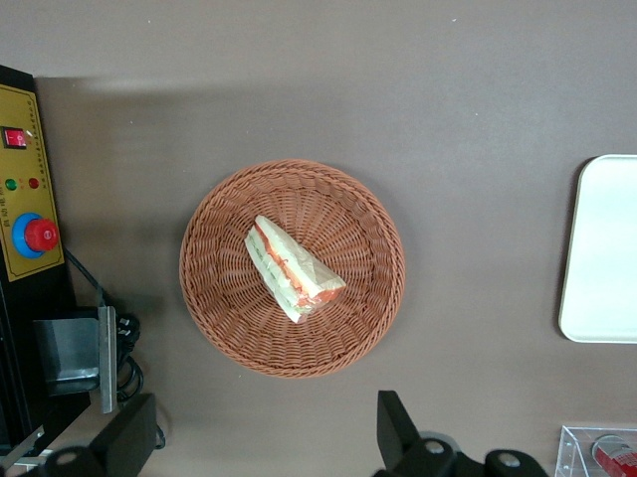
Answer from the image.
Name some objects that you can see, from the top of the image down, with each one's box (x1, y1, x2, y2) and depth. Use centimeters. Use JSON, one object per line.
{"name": "black yellow control box", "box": [0, 67, 90, 456], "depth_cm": 49.1}
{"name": "white tray", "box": [559, 155, 637, 343], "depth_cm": 54.9}
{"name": "brown wicker basket", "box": [180, 159, 405, 378], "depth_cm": 52.5}
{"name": "wrapped sandwich", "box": [245, 216, 345, 323], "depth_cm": 43.6}
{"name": "clear acrylic box", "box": [555, 426, 637, 477], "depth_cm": 59.8}

